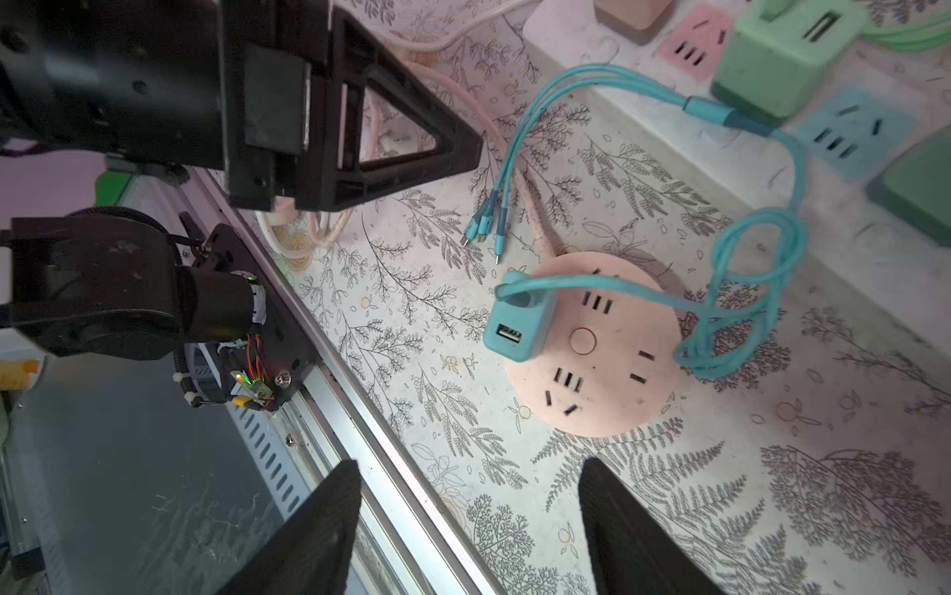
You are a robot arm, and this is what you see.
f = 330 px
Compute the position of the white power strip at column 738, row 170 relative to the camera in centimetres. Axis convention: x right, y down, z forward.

(14.1, -5.9, 17.5)

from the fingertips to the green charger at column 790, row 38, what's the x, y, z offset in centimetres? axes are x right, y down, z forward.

(13.1, -14.6, 4.0)

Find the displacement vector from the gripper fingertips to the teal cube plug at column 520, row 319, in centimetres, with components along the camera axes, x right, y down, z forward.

(2.6, -3.7, 7.2)

